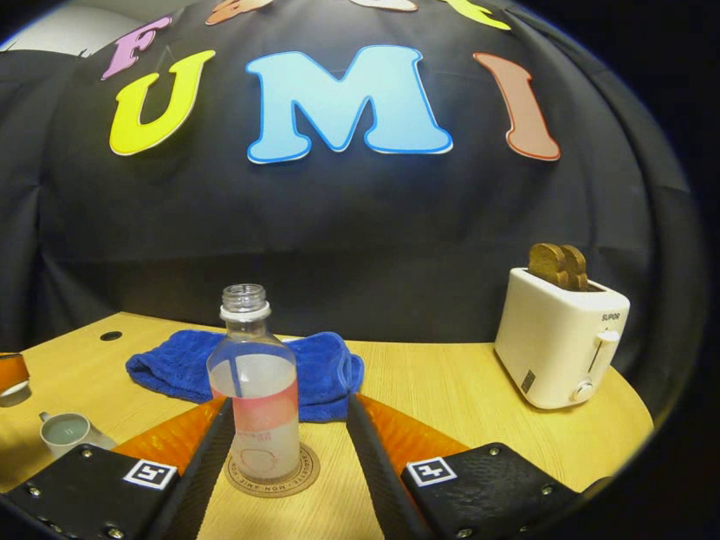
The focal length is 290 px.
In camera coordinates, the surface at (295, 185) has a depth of 45.4 centimetres.
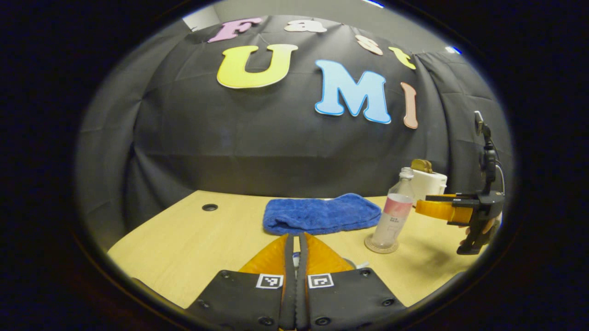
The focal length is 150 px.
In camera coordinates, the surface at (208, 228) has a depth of 31.8 centimetres.
